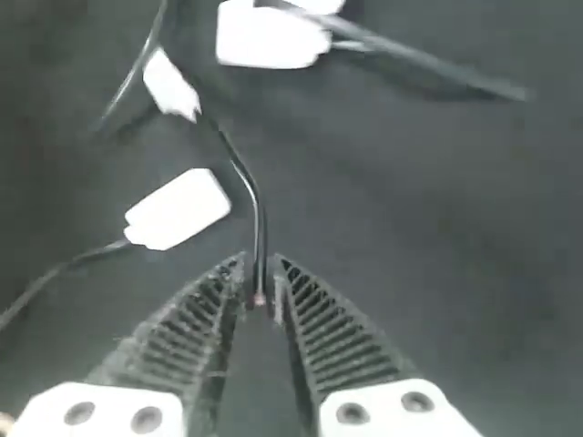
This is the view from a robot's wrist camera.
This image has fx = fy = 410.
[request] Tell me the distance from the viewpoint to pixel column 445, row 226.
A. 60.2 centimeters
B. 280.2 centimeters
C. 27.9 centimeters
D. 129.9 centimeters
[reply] C.
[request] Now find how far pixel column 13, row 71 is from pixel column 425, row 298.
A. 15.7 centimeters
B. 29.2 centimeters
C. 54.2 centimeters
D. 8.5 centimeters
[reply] B.
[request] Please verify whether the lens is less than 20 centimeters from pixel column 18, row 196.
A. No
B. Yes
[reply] A.
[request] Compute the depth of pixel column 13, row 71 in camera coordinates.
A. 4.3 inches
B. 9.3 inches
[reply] B.
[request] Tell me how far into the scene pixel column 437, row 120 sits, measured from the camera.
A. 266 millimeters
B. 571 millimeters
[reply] A.
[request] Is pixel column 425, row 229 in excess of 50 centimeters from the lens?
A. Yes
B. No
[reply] B.
